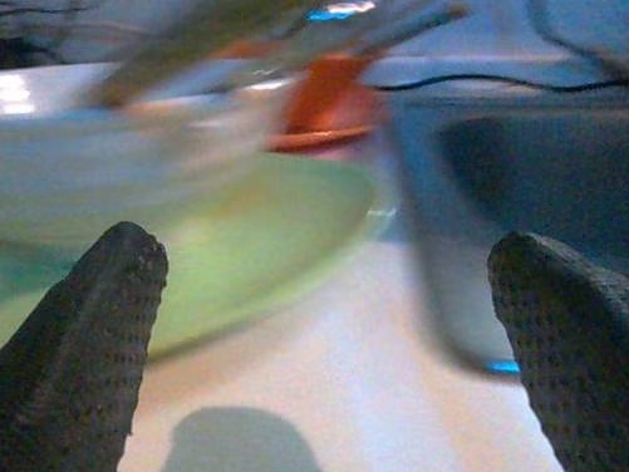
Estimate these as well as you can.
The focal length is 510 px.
farther from camera: the surface at (511, 319) than the surface at (142, 205)? (Y/N) -> N
Judge whether the surface at (244, 107) lies more than 9 inches away from the camera. (Y/N) -> N
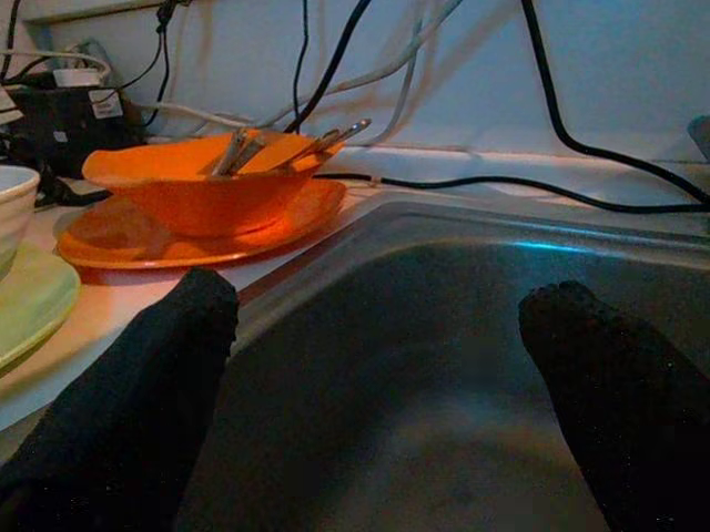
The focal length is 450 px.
farther from camera: the surface at (563, 406) than the surface at (428, 337)? (Y/N) -> N
Judge whether the surface at (429, 446) lies more than 9 inches away from the camera. (Y/N) -> Y
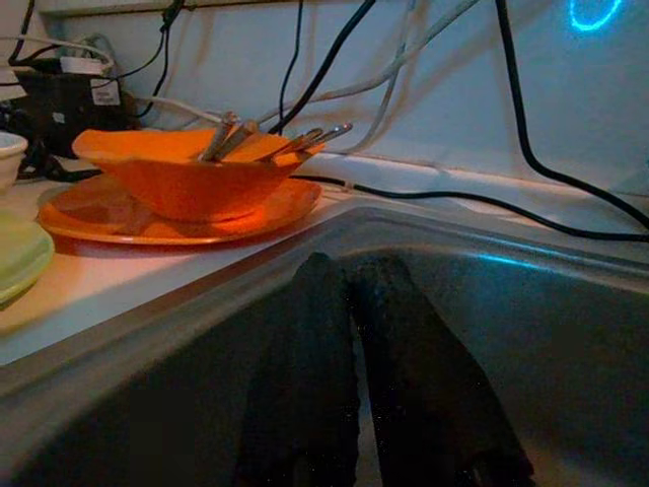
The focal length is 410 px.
farther from camera: the surface at (480, 247) than the surface at (94, 65)? (Y/N) -> N
Judge whether the surface at (34, 321) lies more than 6 inches away from the camera. (Y/N) -> Y
